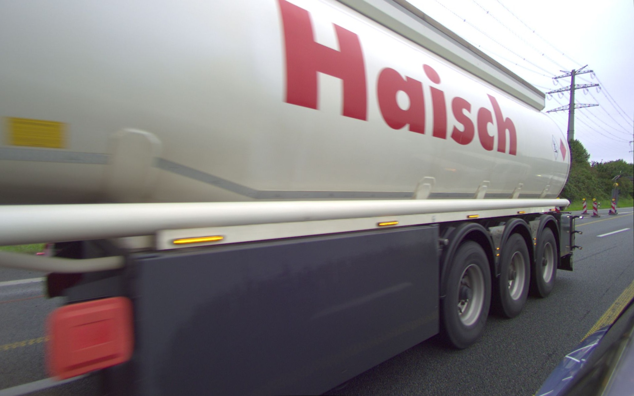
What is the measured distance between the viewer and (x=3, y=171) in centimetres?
131

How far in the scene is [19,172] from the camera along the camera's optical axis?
134 cm

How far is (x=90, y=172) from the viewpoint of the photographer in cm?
146

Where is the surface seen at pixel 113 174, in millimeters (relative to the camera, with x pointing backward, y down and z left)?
(-1526, -90, 928)

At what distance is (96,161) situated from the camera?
1483 millimetres

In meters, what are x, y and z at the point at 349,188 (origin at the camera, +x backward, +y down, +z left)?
(-2.51, -0.04, -0.29)

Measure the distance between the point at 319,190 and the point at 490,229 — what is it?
2364 millimetres

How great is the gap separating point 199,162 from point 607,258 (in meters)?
10.0

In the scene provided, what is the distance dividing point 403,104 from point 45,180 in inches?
87.2

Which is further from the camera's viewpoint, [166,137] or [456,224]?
[456,224]

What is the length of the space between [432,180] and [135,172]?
2.53m

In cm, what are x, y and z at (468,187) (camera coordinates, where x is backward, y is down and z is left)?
(-365, -7, -173)

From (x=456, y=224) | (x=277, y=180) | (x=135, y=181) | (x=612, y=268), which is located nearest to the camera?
(x=135, y=181)

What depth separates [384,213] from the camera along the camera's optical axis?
247 centimetres

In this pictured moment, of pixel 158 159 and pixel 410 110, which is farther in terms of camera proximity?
pixel 410 110

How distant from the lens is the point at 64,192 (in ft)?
5.00

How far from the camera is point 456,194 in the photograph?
3.55 metres

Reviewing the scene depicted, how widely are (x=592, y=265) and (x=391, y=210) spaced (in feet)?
23.6

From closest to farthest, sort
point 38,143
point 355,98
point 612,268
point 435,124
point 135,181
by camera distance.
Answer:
point 38,143
point 135,181
point 355,98
point 435,124
point 612,268

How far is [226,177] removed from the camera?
1.76 meters

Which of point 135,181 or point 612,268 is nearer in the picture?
point 135,181

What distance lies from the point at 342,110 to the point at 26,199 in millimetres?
1718

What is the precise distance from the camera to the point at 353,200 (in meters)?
2.09
